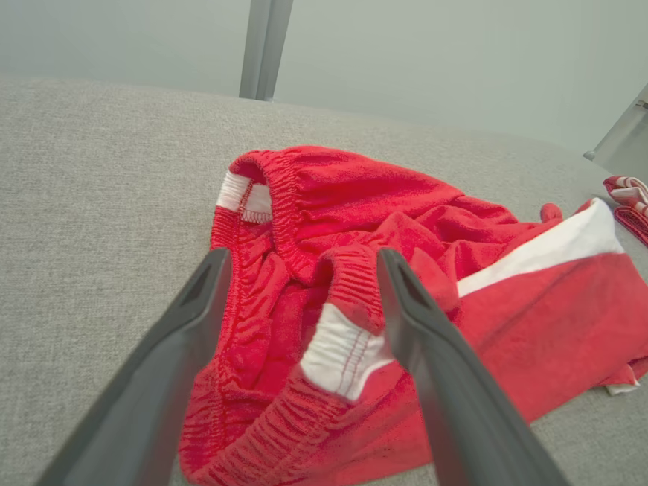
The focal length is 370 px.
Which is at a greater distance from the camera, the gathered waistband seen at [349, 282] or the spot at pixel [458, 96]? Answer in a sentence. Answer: Out of the gathered waistband seen at [349, 282] and the spot at pixel [458, 96], the one further from the camera is the spot at pixel [458, 96].
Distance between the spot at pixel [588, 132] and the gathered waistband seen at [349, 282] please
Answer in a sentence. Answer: The straight-line distance between the spot at pixel [588, 132] and the gathered waistband seen at [349, 282] is 114.1 cm.
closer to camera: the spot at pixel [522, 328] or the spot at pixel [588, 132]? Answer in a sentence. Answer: Of the spot at pixel [522, 328] and the spot at pixel [588, 132], the one in front from the camera's view is the spot at pixel [522, 328].
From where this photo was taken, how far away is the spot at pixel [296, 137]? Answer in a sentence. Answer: The spot at pixel [296, 137] is at a depth of 31.3 cm.
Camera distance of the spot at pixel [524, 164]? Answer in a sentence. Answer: Measured from the camera, the spot at pixel [524, 164] is 44.0 cm away.
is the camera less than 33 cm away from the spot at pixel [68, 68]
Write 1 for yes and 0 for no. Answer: 0
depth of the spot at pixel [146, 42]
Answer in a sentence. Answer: The spot at pixel [146, 42] appears at a camera distance of 54.4 cm.
